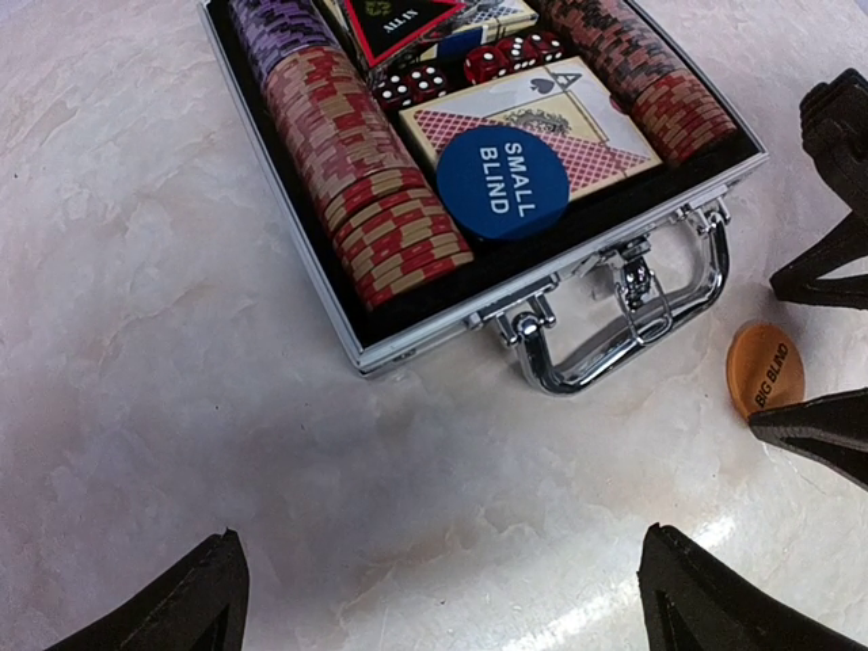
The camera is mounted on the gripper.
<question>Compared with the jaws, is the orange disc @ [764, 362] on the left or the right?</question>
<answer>It's right for the orange disc @ [764, 362].</answer>
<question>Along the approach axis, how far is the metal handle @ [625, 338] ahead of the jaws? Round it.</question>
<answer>Around 9 cm to go.</answer>
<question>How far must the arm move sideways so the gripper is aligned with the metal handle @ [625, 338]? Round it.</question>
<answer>Close to 7 cm right.</answer>
